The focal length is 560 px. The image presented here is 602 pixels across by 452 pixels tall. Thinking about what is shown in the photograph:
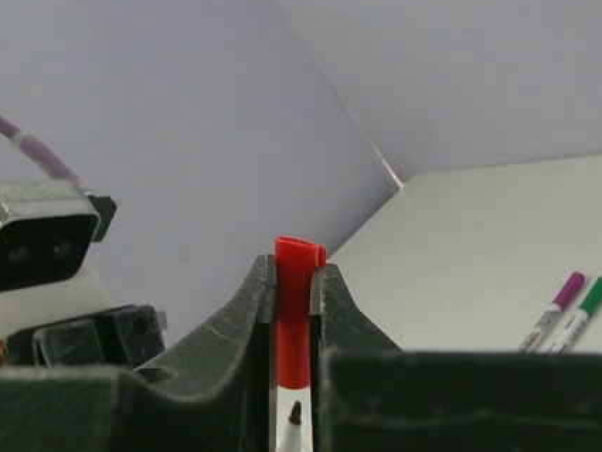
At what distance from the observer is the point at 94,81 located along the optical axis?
31.09 inches

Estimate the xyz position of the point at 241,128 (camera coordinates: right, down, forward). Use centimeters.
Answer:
(-9.4, -15.6, 89.1)

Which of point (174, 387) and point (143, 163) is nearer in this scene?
point (174, 387)

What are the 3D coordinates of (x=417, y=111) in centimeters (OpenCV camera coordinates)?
(18.1, -17.8, 85.4)

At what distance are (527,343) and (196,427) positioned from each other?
468 millimetres

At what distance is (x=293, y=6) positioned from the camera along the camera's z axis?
89.2 cm

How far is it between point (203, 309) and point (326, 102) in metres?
0.403

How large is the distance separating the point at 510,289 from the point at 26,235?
46.4cm

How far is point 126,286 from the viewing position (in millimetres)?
816

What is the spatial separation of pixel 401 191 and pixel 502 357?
0.931 metres

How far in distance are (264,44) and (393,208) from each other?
34.2cm

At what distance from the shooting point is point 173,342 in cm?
84.9

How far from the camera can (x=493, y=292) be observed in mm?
568

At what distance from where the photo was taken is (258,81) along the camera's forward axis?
90.3cm

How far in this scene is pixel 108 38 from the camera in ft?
2.613

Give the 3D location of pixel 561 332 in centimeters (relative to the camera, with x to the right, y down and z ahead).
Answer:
(22.1, 9.0, 46.5)

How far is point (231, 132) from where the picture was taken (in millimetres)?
883

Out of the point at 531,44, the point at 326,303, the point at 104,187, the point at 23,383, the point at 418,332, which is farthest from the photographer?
the point at 104,187

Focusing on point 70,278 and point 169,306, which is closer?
point 70,278

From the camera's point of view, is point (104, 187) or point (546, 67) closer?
point (546, 67)

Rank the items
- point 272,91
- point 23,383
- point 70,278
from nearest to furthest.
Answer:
1. point 23,383
2. point 70,278
3. point 272,91

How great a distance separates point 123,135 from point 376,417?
83.1 cm

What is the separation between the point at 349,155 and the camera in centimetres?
98.2
